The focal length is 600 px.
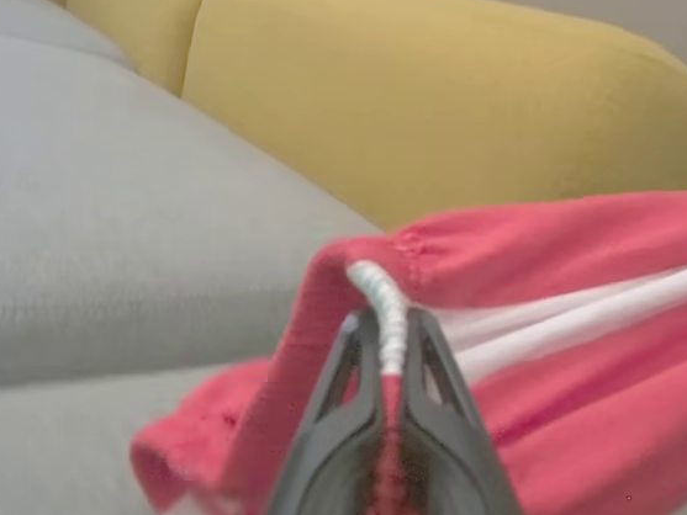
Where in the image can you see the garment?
(645,328)

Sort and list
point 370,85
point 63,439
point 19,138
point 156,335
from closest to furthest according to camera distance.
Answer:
1. point 63,439
2. point 156,335
3. point 19,138
4. point 370,85

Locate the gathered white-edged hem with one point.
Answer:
(387,314)

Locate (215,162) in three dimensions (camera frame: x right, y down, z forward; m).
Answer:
(-0.161, -0.121, 0.785)

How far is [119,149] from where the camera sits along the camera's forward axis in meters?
0.70

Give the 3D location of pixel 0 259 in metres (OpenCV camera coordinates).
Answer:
(-0.243, 0.002, 0.443)

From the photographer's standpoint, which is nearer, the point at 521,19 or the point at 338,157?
the point at 521,19

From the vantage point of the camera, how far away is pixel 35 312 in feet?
1.40

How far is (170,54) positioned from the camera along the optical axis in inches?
60.68

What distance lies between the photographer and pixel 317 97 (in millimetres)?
1038

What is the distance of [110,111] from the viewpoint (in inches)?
33.66

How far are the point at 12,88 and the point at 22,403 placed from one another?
26.56 inches

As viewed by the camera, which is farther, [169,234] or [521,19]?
[521,19]

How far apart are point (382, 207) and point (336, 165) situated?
5.55 inches

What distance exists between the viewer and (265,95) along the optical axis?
1182mm

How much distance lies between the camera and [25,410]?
0.27 m

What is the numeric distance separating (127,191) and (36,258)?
151mm

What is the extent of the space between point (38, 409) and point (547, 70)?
0.63 meters

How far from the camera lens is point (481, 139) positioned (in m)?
0.75
